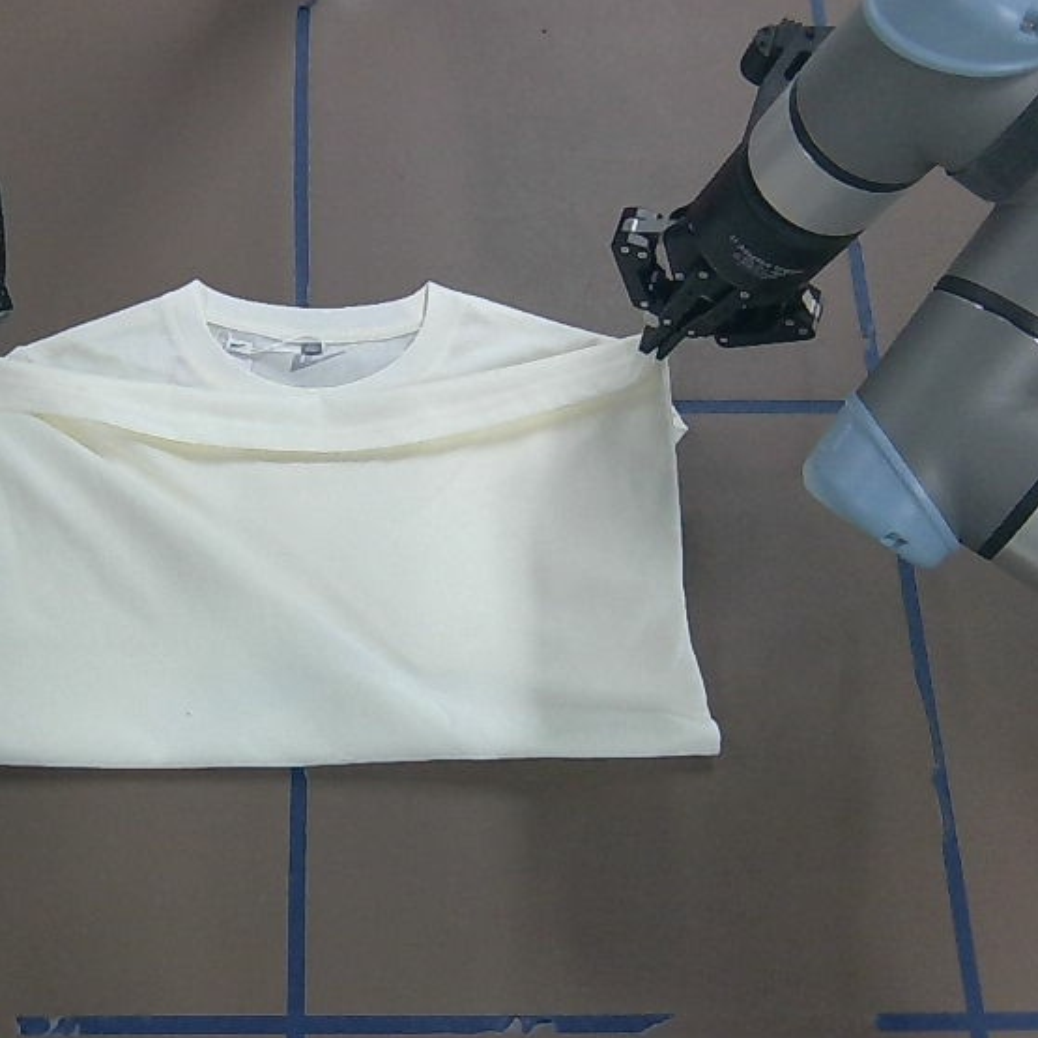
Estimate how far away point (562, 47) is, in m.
1.016
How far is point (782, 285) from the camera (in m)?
0.678
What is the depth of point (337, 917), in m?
0.780
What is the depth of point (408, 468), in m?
0.870
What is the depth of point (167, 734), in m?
0.799
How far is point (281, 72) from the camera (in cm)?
99.5
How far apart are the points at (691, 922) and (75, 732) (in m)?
0.389
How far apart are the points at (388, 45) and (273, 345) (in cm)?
28.4
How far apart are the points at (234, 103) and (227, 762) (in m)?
0.502
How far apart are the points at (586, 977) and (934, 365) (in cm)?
40.2
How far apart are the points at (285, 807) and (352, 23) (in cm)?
61.3
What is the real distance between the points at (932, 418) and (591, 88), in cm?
53.4
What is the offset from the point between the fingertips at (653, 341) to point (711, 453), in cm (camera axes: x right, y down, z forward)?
5.7, 6.4, 7.1
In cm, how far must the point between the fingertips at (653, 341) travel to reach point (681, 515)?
11.2
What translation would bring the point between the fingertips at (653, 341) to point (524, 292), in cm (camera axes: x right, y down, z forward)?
-6.4, -5.4, 11.4
